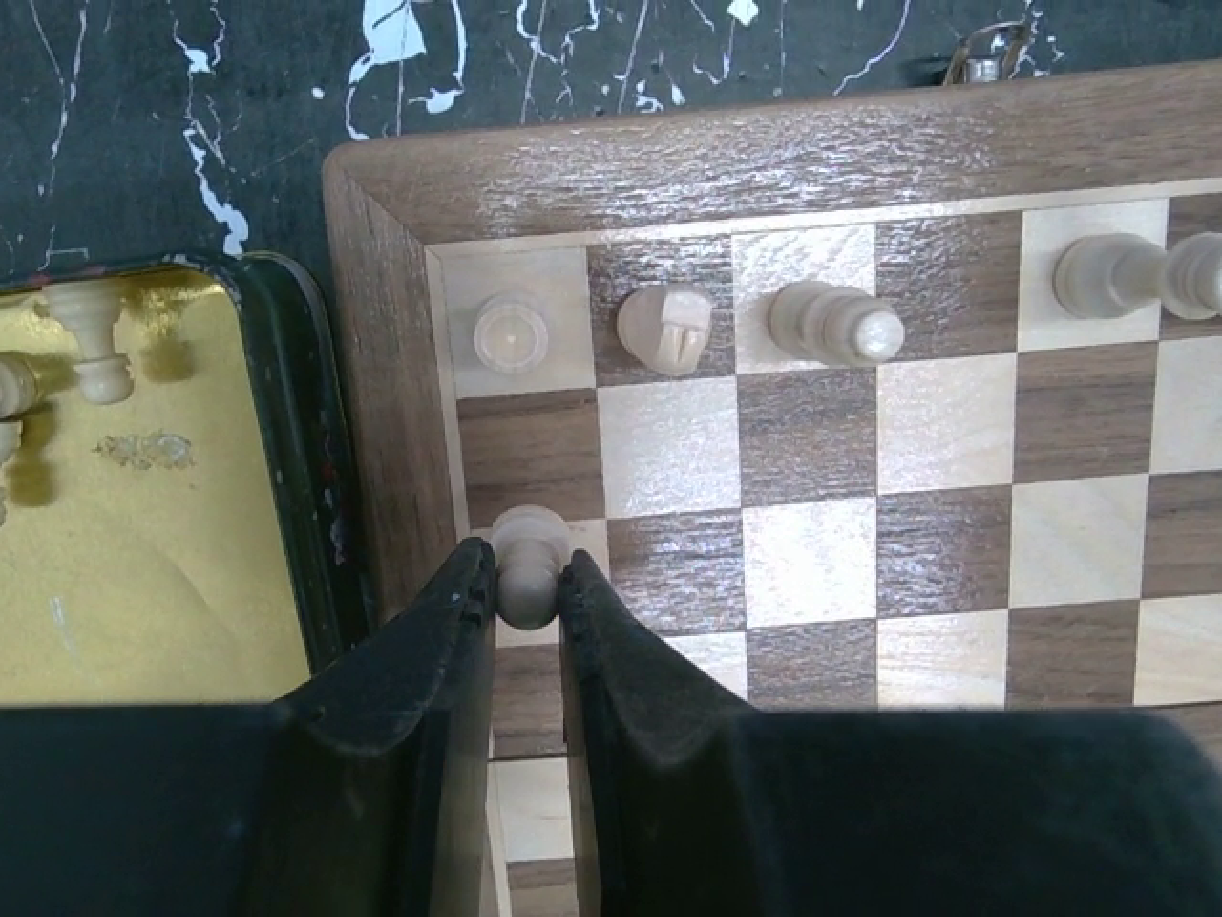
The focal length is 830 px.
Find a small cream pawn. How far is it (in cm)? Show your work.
Position in the image: (84, 304)
Edges: (83, 281), (95, 404)
Apparent span = √((95 − 83)² + (404 − 281)²) = 124 px
Actual span ≈ 2.7 cm
Distance = focal length × actual span / apparent span = 830 × 2.7 / 124 = 18.1 cm
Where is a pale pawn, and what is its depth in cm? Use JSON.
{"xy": [527, 535], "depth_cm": 15.0}
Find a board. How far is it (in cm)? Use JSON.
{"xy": [1033, 516], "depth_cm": 18.5}
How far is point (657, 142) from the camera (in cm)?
16.8
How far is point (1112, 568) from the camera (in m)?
0.188
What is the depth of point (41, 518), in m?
0.210
